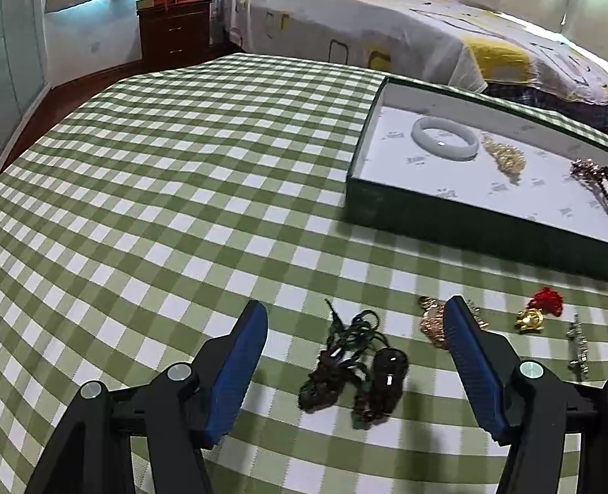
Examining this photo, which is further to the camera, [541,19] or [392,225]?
[541,19]

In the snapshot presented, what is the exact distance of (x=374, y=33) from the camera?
64.0 cm

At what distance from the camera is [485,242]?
0.189 meters

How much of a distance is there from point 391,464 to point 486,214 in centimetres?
14.5

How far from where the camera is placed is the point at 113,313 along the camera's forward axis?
161 mm

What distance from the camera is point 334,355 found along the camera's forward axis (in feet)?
0.467

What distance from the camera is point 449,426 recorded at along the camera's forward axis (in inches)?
4.91

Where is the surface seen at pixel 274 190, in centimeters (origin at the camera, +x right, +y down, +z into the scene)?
(-2.2, -4.0, 23.4)

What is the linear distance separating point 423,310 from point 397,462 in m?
0.084

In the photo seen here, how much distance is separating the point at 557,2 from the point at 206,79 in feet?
6.303

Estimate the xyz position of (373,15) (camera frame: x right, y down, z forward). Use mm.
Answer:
(144, -540, 626)

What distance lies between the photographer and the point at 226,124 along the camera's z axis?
0.304 metres

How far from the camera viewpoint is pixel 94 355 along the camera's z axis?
0.143m

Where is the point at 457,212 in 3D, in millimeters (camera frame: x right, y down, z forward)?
(90, -20, 179)

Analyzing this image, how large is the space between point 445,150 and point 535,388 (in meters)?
0.252

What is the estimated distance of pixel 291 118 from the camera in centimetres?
31.5

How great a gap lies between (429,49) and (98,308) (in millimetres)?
655

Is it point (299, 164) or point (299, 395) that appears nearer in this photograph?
point (299, 395)

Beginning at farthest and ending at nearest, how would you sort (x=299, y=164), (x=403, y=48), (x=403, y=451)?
(x=403, y=48)
(x=299, y=164)
(x=403, y=451)

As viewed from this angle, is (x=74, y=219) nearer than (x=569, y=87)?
Yes

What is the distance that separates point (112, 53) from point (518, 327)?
2586 millimetres

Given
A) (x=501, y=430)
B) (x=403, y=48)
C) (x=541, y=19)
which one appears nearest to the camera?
(x=501, y=430)

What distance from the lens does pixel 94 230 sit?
20.2 cm
